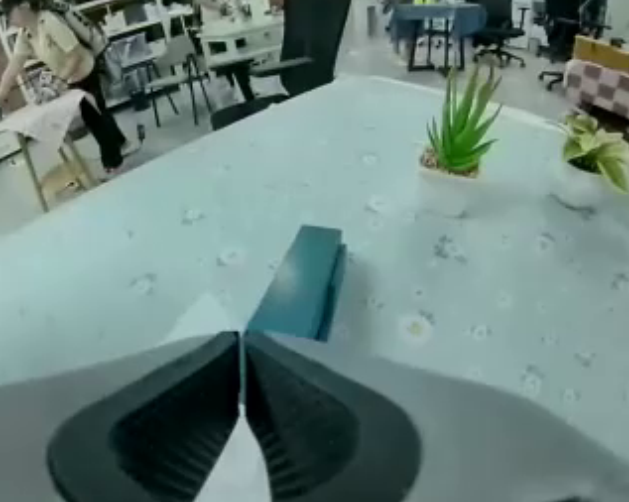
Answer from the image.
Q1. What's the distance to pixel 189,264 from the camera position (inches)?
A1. Looks like 9.6 inches.

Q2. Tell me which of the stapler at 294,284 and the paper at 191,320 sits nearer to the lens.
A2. The closer one is the stapler.

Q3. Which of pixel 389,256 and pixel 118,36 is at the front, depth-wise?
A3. Pixel 389,256, I think.

